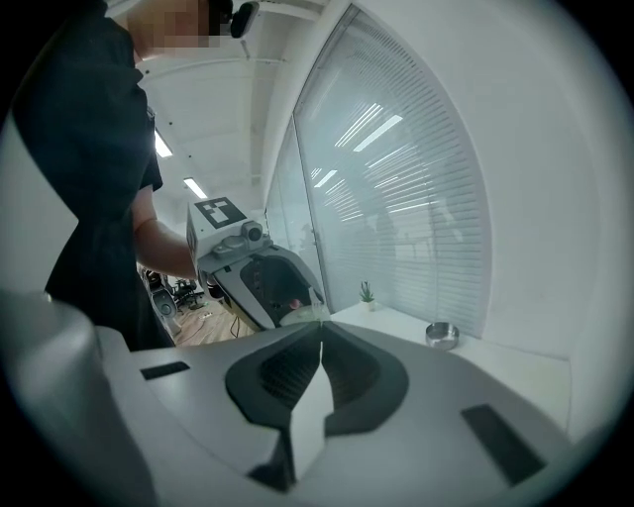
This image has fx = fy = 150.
Question: the depth at the spot at (251, 165)? Answer in a sentence.
Answer: The spot at (251, 165) is at a depth of 320.3 centimetres.

Question: Is the spot at (289, 180) nearer to the point the photo was taken from than the spot at (409, 317)? Yes or no?
Answer: no

Question: distance camera the spot at (431, 244)
Answer in a sentence.
Answer: In camera coordinates, the spot at (431, 244) has a depth of 41.7 centimetres.

